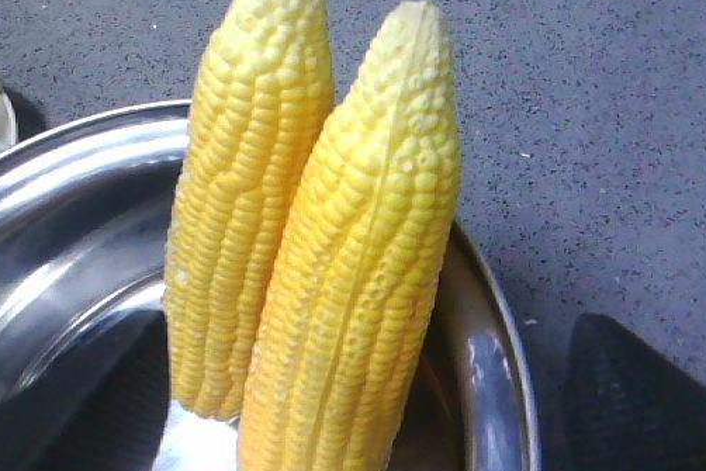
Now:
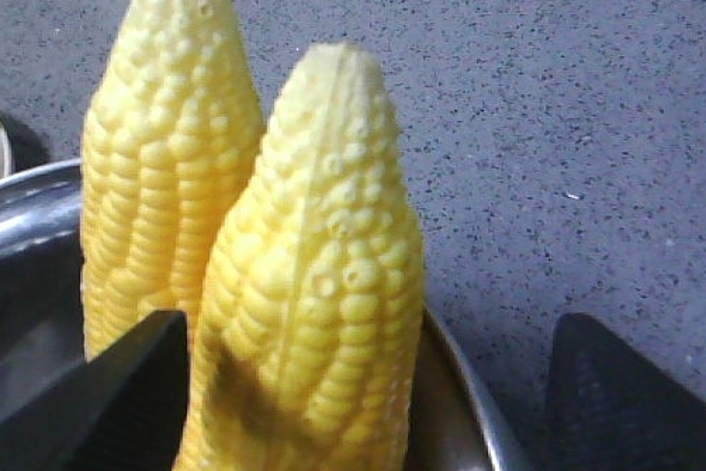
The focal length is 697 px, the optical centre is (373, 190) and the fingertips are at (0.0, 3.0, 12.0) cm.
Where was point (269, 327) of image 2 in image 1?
[365, 194]
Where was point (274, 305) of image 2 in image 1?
[371, 179]
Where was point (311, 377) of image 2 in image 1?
[390, 231]
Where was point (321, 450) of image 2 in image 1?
[389, 288]
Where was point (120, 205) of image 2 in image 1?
[234, 121]
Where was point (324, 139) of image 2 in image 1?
[411, 64]
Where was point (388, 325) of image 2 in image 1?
[441, 197]
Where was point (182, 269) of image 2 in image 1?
[273, 172]
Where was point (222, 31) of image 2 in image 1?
out of view
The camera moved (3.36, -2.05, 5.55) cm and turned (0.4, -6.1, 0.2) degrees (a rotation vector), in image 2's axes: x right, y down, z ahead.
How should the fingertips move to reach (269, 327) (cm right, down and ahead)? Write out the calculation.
Match in image 1: (365, 194)
Lens distortion: small
Without the rotation = (365, 194) rotated by (-0.4, 6.1, -0.2) degrees = (439, 199)
Shift in x = 439 - 269 = 170 px
Pixels from centre = 439 - 373 = 66 px
Depth = (focal length * move right - pixels from centre * move ahead) / shift = (697 * 3.36 - 66 * 5.55) / 170 = (2341.92 - 366.3) / 170 = 1975.62 / 170 = 11.6 cm
Right of the camera = (x - centre x) * depth / focal length = (269 - 373) * 11.6 / 697 = -1.7 cm
Down from the camera = (y - centre y) * depth / focal length = (327 - 190) * 11.6 / 697 = 2.3 cm
From the fingertips = (right, down, depth) - fingertips = (-1.7, 2.3, 11.6) - (0.0, 3.0, 12.0) = (-1.7, -0.7, -0.4) cm
Between the fingers? yes
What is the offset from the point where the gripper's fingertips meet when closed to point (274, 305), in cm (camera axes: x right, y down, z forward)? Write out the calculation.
Match in image 1: (371, 179)
Lens distortion: small
Without the rotation = (371, 179) rotated by (-0.4, 6.1, -0.2) degrees = (445, 184)
Shift in x = 445 - 274 = 171 px
Pixels from centre = 445 - 373 = 72 px
Depth = (focal length * move right - pixels from centre * move ahead) / shift = (697 * 3.36 - 72 * 5.55) / 171 = (2341.92 - 399.6) / 171 = 1942.32 / 171 = 11.4 cm
Right of the camera = (x - centre x) * depth / focal length = (274 - 373) * 11.4 / 697 = -1.6 cm
Down from the camera = (y - centre y) * depth / focal length = (305 - 190) * 11.4 / 697 = 1.9 cm
From the fingertips = (right, down, depth) - fingertips = (-1.6, 1.9, 11.4) - (0.0, 3.0, 12.0) = (-1.6, -1.1, -0.6) cm
Between the fingers? maybe
